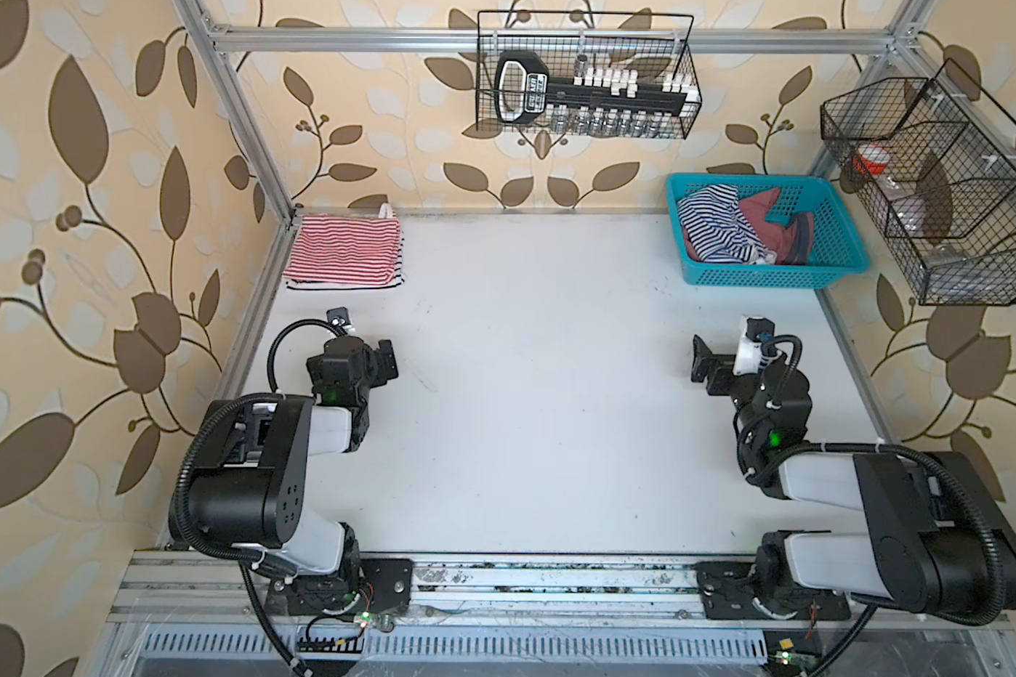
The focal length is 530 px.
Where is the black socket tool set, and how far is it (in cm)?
(593, 101), 85.3 cm
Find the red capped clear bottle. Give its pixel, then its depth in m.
(874, 157), 0.890 m
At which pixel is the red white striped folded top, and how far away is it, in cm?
(328, 252), 112.0 cm
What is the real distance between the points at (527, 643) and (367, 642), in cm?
21.6
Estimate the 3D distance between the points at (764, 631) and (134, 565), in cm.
89.6
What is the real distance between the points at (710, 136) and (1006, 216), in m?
0.506
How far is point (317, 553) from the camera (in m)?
0.599
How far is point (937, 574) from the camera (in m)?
0.422
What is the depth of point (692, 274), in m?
1.072
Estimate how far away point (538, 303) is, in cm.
106.7
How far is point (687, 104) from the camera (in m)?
0.850
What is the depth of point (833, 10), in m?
0.909
